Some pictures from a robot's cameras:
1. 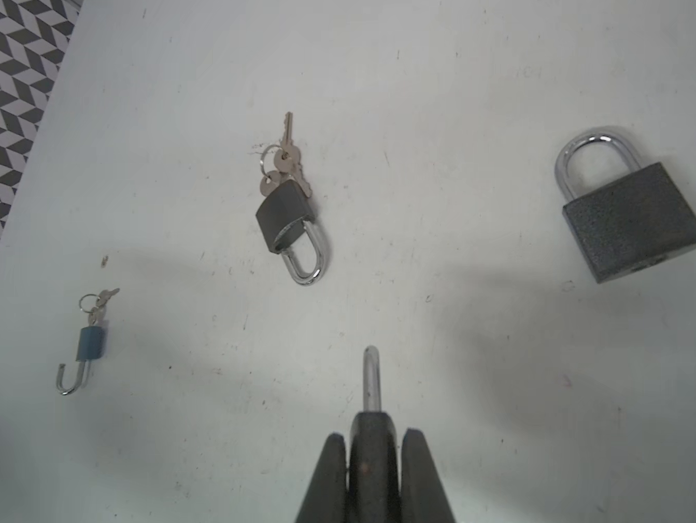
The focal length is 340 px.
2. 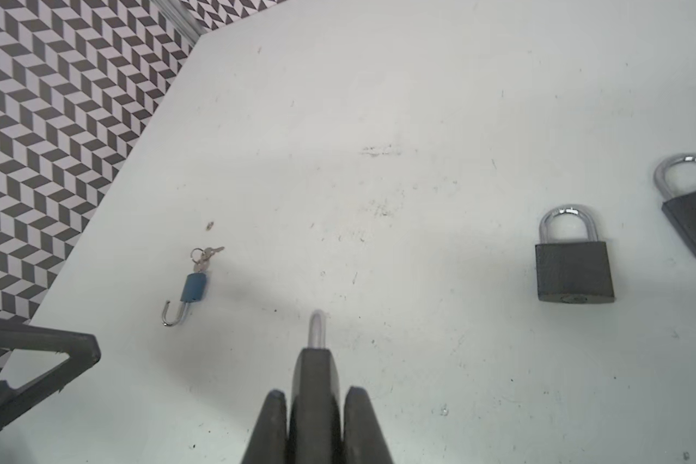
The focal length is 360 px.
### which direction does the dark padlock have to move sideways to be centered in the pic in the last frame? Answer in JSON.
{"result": "left"}

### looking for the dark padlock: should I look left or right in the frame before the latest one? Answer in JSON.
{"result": "right"}

